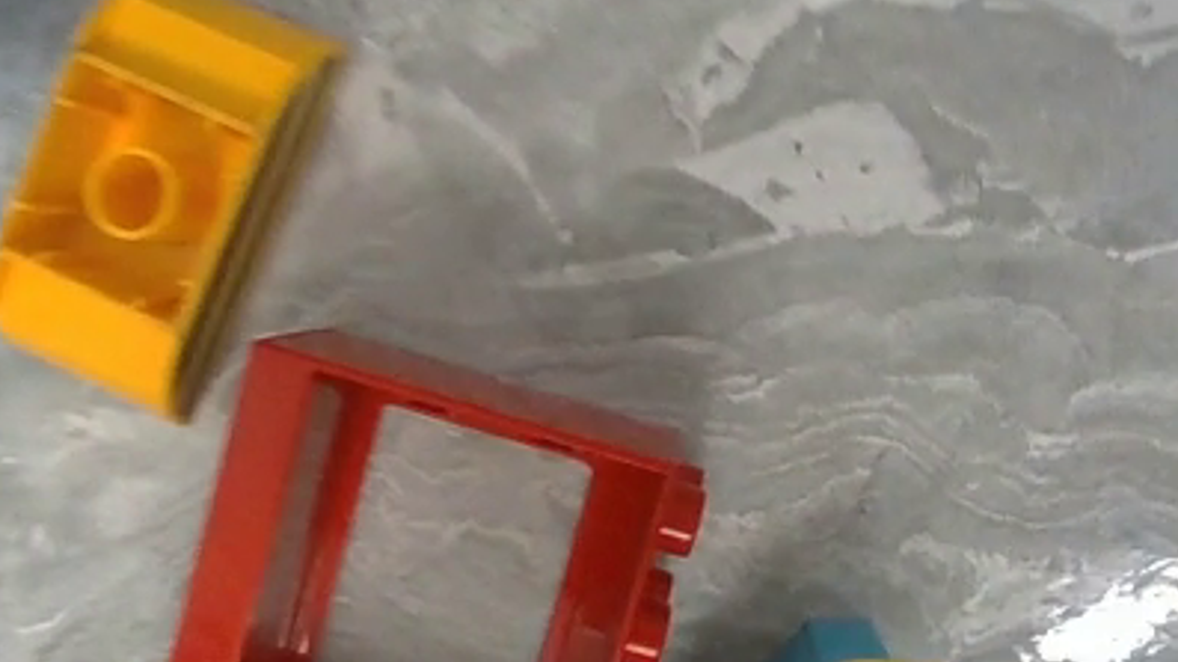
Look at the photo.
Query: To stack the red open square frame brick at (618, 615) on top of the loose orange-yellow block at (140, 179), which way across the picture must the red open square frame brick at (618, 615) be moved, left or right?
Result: Left.
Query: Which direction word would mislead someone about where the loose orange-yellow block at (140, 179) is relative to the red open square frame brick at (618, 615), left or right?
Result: Right.
